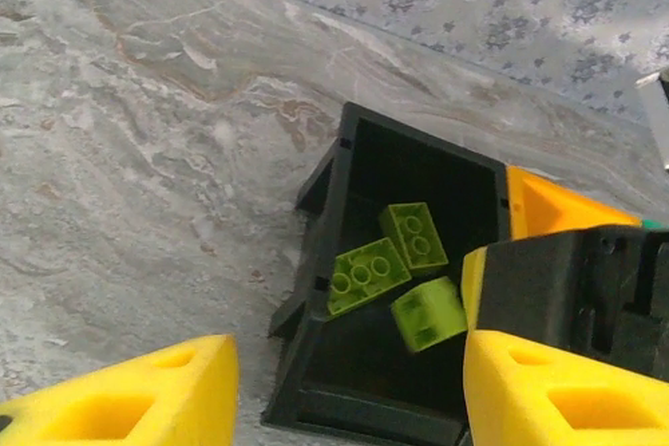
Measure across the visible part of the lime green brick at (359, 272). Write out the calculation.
True span ≈ 3.2 cm
Edge pixels: (349, 252), (372, 298)
Span in pixels = √((372 - 349)² + (298 - 252)²) = 51 px
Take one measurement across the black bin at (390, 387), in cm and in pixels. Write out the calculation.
True span ≈ 18.1 cm
Edge pixels: (361, 441), (427, 135)
Span in pixels = √((427 - 361)² + (441 - 135)²) = 313 px
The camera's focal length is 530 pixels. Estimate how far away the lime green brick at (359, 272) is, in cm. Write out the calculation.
Distance from the camera = focal length × true span / span in pixels = 530 × 3.2 / 51 = 33.3 cm
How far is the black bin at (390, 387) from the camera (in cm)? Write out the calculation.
Distance from the camera = focal length × true span / span in pixels = 530 × 18.1 / 313 = 30.6 cm
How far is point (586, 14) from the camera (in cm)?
52.3
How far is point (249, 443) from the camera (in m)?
0.275
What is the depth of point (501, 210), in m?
0.331
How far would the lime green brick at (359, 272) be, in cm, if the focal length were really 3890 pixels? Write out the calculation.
Distance from the camera = focal length × true span / span in pixels = 3890 × 3.2 / 51 = 244.1 cm
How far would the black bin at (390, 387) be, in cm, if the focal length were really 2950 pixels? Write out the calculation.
Distance from the camera = focal length × true span / span in pixels = 2950 × 18.1 / 313 = 170.6 cm
